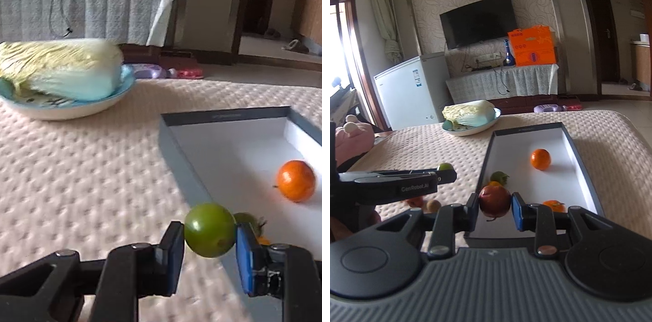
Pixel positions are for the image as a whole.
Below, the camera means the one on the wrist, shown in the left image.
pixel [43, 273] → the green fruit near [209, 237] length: 7.7 centimetres
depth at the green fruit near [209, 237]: 14.6 centimetres
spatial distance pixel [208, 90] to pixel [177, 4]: 168.1 centimetres
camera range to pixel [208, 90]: 54.6 centimetres
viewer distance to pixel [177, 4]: 198.8 centimetres
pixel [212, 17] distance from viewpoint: 207.7 centimetres
